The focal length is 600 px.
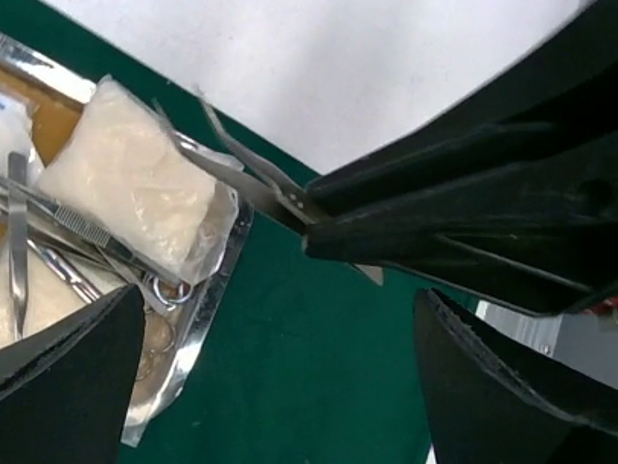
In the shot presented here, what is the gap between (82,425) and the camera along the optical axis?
0.347 ft

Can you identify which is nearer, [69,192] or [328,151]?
[69,192]

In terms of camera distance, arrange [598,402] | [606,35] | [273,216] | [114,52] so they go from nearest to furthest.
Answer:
[598,402] < [606,35] < [273,216] < [114,52]

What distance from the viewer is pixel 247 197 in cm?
16.5

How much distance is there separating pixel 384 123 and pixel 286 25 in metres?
0.11

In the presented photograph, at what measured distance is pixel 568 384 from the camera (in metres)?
0.09

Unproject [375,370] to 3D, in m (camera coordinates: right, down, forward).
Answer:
(0.051, 0.107, 0.463)

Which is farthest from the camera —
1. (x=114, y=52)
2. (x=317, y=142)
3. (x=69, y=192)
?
(x=317, y=142)

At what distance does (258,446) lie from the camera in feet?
1.36

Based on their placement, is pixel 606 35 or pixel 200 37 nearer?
pixel 606 35

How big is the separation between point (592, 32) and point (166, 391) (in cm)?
32.5

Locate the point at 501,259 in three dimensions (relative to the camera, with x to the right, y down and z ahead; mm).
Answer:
(53, 8, 166)

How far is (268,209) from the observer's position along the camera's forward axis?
0.550 feet

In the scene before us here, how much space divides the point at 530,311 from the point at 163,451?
0.28 metres

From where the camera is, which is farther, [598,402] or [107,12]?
[107,12]

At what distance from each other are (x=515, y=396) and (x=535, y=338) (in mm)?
507

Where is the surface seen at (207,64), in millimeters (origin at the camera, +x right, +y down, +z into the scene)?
(-72, -120, 426)

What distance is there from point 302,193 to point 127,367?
68mm

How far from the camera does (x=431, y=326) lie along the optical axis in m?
0.13

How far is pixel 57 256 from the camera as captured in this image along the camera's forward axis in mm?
357

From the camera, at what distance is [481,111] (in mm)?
152

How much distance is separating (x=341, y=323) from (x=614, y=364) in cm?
31.6

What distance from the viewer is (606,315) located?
0.573 ft
